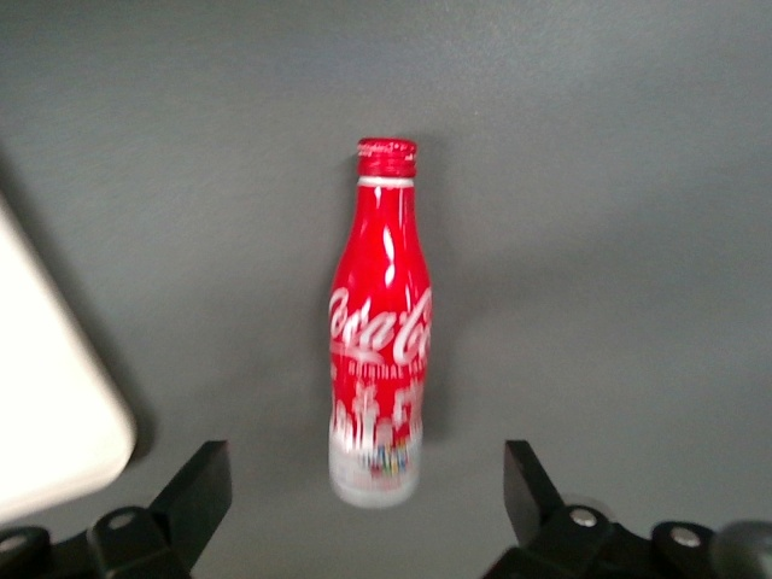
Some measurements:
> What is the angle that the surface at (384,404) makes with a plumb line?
Around 86°
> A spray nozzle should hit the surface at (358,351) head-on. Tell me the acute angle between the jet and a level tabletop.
Around 67°
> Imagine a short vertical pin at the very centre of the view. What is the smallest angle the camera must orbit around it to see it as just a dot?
Around 16°
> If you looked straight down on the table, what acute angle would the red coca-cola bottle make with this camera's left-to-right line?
Around 88°
